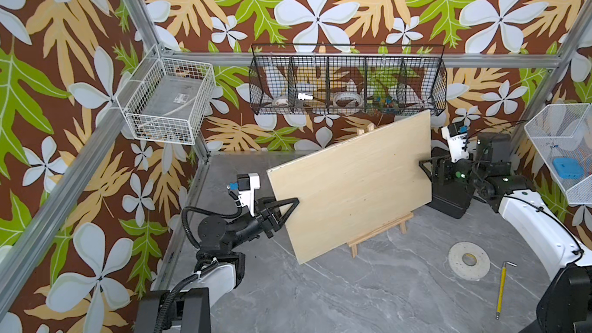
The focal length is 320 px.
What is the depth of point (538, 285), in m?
0.907
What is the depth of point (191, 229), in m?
1.020
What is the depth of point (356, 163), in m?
0.781
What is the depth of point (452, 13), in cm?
86.1
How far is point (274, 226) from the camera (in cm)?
72.2
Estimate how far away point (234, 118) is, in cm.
114.3
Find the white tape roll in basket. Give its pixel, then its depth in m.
(346, 99), 1.000 m
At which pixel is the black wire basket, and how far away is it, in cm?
(330, 78), 98.6 cm
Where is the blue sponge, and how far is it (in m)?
(570, 168), 0.832 m
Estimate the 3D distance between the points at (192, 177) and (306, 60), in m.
0.625
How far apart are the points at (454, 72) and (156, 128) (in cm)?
87.1
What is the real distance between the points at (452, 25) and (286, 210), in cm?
68.3
